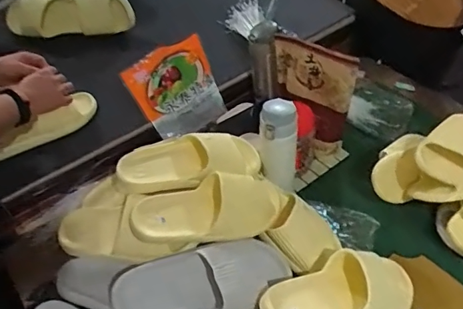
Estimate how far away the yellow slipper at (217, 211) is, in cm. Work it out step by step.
Edge pixels: (130, 215), (287, 199)
True span across the view ≈ 26.0 cm
Span in pixels = √((287 - 130)² + (215 - 199)²) = 158 px
Focal length ≈ 470 px
Distance = focal length × true span / span in pixels = 470 × 26.0 / 158 = 77.3 cm
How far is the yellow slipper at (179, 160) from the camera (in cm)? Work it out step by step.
Edge pixels: (116, 175), (255, 149)
True span across the view ≈ 25.3 cm
Span in pixels = √((255 - 116)² + (175 - 149)²) = 141 px
Distance = focal length × true span / span in pixels = 470 × 25.3 / 141 = 84.3 cm
